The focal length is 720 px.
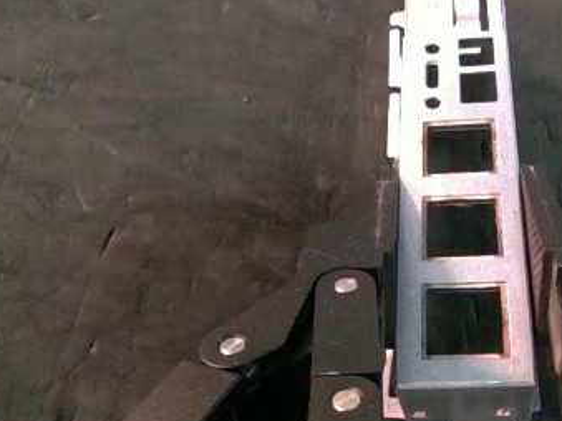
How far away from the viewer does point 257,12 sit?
21.1 centimetres

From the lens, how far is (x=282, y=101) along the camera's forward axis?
0.199 meters

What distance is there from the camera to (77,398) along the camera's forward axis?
0.157 meters

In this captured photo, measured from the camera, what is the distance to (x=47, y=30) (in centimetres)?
19.3

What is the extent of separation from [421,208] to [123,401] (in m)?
0.074

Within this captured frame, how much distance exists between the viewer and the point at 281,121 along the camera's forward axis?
196 millimetres

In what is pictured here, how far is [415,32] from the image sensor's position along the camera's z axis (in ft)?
0.598

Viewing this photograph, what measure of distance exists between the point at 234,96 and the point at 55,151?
0.046 m

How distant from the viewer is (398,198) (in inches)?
6.17

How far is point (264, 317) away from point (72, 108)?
93mm

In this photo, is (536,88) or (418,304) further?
(536,88)

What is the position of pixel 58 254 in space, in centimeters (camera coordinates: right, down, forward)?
(-4.7, 0.9, 17.0)

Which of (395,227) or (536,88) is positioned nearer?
(395,227)

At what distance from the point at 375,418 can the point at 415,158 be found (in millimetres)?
81

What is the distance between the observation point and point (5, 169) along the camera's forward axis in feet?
0.576

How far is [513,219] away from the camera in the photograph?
0.490 ft

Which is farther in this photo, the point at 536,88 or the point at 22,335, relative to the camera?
the point at 536,88

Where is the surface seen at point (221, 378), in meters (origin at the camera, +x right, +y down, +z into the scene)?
(-0.008, 0.024, 0.105)

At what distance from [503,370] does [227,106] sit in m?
0.101

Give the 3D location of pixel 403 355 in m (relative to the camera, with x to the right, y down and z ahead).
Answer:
(0.024, 0.028, 0.138)
